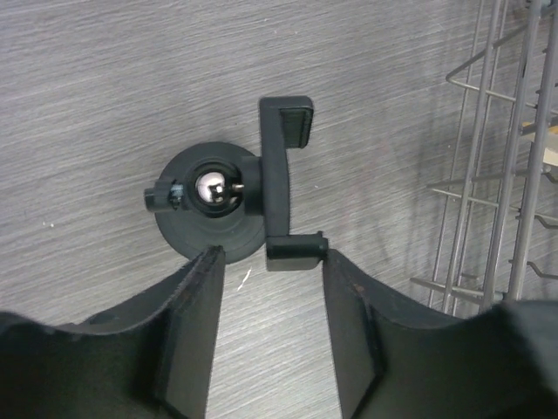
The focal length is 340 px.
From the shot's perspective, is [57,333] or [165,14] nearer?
[57,333]

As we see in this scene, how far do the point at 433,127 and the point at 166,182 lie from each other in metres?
0.305

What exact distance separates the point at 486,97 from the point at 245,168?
34.7 cm

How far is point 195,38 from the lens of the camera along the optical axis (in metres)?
0.320

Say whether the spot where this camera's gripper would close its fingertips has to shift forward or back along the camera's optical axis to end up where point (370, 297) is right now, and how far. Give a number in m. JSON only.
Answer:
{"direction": "back", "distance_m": 0.060}

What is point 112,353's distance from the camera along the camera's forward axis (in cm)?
4.9

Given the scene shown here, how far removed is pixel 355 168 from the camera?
13.51 inches

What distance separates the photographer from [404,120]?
0.354 m

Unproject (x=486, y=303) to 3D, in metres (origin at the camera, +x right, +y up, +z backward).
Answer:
(0.129, -0.058, -0.212)

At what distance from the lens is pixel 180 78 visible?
31.6cm

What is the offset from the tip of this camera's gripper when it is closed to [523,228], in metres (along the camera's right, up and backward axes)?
(0.144, 0.008, -0.046)

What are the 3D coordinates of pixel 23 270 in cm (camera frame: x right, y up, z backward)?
(-22.0, -5.0, -29.0)

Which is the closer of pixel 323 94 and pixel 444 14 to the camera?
pixel 323 94

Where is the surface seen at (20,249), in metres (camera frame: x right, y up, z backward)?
(-0.223, -0.032, -0.290)

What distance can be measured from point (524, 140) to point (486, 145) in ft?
0.130

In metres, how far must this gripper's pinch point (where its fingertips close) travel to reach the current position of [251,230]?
0.162

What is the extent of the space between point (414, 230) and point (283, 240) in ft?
0.858

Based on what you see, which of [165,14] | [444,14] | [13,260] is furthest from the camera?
[444,14]

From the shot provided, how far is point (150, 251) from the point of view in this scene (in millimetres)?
308

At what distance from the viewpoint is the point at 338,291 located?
0.111 meters

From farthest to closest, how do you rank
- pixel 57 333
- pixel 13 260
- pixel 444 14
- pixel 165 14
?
1. pixel 444 14
2. pixel 165 14
3. pixel 13 260
4. pixel 57 333

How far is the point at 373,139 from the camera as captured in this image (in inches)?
13.67

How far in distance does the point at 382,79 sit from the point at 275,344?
285 millimetres

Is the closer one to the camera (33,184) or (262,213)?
(262,213)

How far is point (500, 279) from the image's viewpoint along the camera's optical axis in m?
0.363

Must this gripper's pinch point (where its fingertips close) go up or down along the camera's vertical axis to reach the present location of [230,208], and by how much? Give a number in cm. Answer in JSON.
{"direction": "up", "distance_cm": 2.0}

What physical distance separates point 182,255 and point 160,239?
2.6cm
